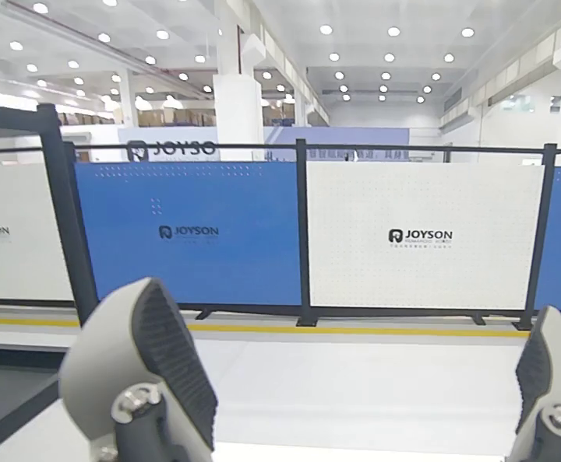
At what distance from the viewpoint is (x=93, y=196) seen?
2584 mm

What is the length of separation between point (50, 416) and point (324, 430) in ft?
3.72

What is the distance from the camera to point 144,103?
20.663 feet

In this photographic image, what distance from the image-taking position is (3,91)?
5.76 meters

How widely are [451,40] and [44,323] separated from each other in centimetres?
644.2

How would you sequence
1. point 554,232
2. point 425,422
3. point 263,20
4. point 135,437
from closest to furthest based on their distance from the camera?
1. point 135,437
2. point 425,422
3. point 554,232
4. point 263,20

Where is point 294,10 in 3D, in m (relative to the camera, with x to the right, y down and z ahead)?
(0.224, -3.175, 5.873)

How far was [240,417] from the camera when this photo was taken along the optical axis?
1518 mm

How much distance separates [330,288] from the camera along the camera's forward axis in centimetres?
241.7

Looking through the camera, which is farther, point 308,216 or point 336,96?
point 336,96

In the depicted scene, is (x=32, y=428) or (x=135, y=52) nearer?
(x=32, y=428)

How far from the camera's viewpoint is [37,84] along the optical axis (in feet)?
20.44

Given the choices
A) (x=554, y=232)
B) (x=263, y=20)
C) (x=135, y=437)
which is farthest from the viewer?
(x=263, y=20)

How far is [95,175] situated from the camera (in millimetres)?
2561

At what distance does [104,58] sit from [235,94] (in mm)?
2347

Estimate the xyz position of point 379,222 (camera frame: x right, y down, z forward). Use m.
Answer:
(0.606, -0.057, 2.273)

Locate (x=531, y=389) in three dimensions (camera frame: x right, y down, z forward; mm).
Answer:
(67, 42, 86)

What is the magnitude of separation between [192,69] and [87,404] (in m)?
6.60

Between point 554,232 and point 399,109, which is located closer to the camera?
point 554,232

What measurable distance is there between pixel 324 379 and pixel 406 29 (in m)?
5.92

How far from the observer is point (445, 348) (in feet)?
6.50

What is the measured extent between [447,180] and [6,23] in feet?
20.35

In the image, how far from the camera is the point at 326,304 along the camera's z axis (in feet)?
8.01
